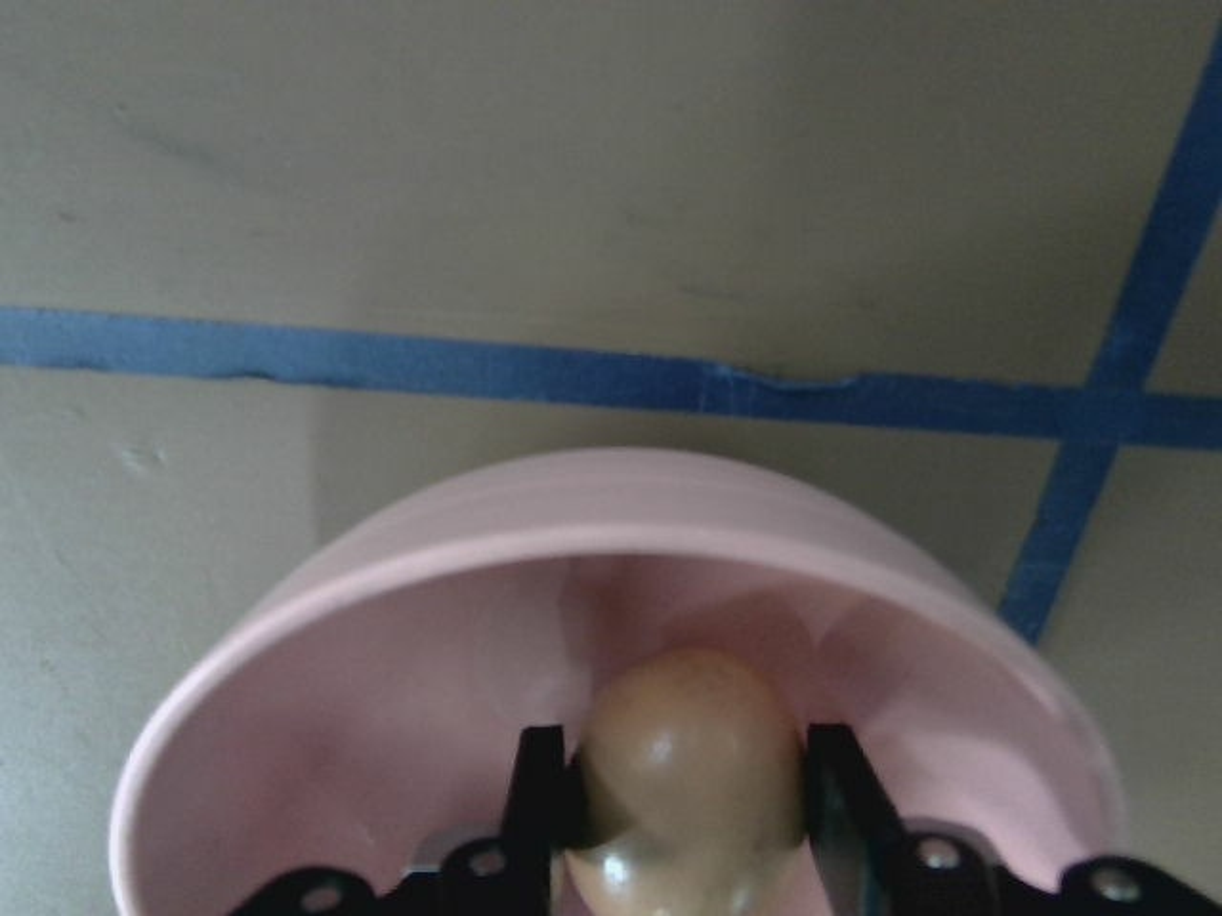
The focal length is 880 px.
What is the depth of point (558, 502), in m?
0.097
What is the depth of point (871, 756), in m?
0.163
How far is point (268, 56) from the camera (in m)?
0.116
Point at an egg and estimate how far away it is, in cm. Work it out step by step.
Position in the image: (690, 752)
Opposite edges: (583, 782), (800, 782)
Span in the image = 800 - 583 = 217 px
Actual span: about 3.5 cm
Depth = focal length * actual span / span in the image = 880 * 3.5 / 217 = 14.2 cm
